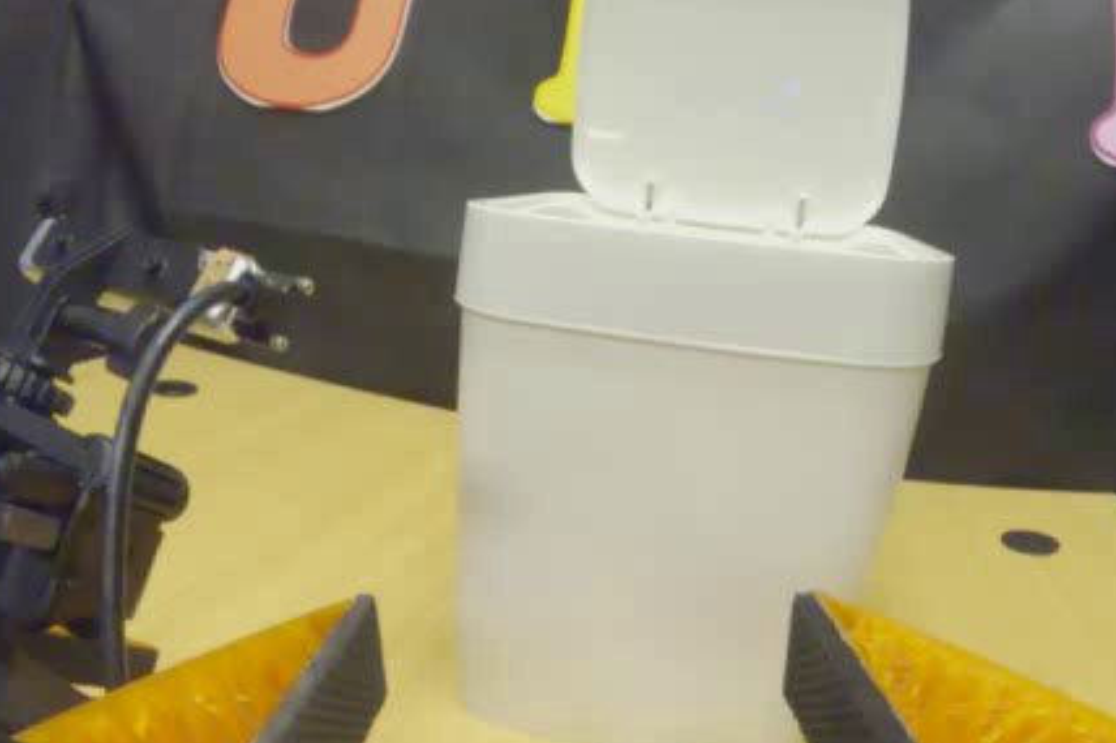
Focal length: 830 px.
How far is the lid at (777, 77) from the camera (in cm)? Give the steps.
Actual size ≈ 19.2 cm
Edges: (580, 55), (901, 92)
Apparent size = sqrt((901 - 580)^2 + (92 - 55)^2) = 323 px
Depth = focal length * actual size / apparent size = 830 * 19.2 / 323 = 49.3 cm
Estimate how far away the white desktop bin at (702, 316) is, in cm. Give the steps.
Actual size ≈ 18.3 cm
Edges: (462, 313), (931, 364)
Apparent size = sqrt((931 - 462)^2 + (364 - 313)^2) = 472 px
Depth = focal length * actual size / apparent size = 830 * 18.3 / 472 = 32.2 cm
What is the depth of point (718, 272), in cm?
29.9
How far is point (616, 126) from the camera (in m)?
0.49
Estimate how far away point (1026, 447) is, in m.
0.73
